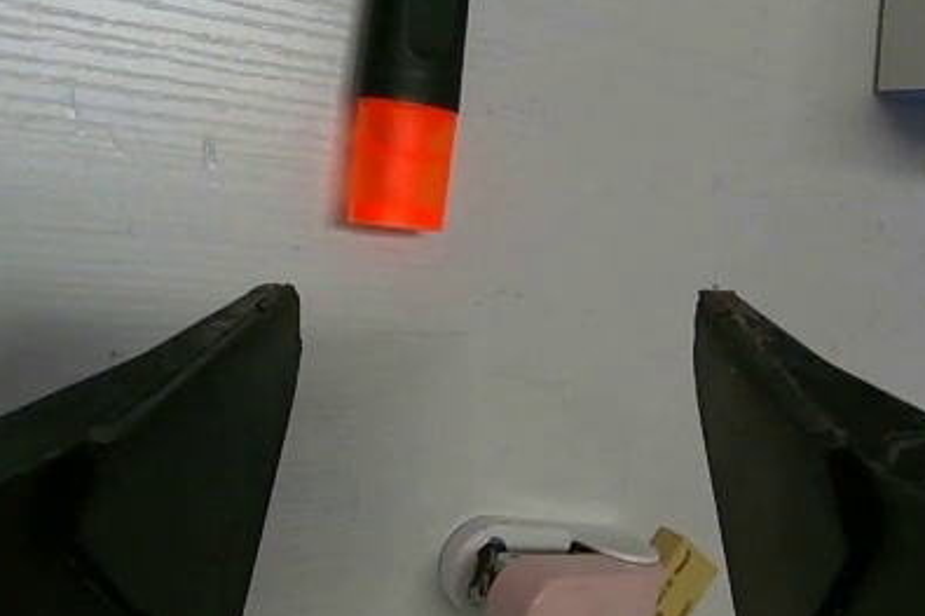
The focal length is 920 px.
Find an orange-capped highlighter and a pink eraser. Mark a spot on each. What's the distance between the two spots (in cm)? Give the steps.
Orange-capped highlighter: pixel (406, 125), depth ~ 23.4 cm
Pink eraser: pixel (556, 605), depth ~ 23.9 cm
Offset across the image ~ 13.0 cm
Depth offset = 23.9 - 23.4 = 0.5 cm
Distance = sqrt(offset across the image**2 + depth offset**2) = sqrt(13.0**2 + 0.5**2) = 13.0 cm
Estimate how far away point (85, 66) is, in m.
0.21
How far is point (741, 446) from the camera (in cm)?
11.2
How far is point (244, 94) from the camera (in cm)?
22.8
